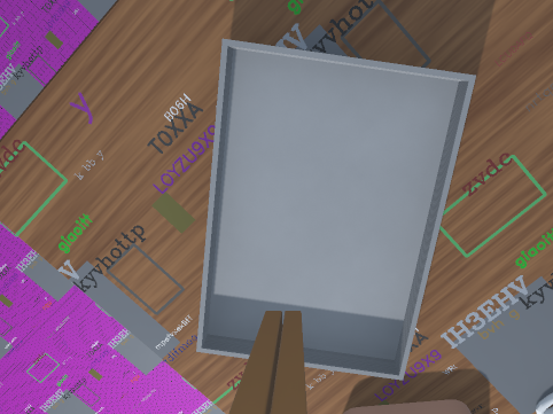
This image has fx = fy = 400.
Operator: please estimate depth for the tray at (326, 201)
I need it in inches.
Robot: I'd say 10.4in.
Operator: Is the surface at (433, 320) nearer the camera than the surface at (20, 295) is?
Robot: yes
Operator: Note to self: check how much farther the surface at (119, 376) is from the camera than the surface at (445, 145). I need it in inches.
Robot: It's 38.1in farther away.
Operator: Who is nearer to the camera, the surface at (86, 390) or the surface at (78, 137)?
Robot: The closer one is the surface at (78, 137).
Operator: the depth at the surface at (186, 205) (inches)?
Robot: About 10.9in.
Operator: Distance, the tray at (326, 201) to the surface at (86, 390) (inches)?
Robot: That's roughly 49.4in.
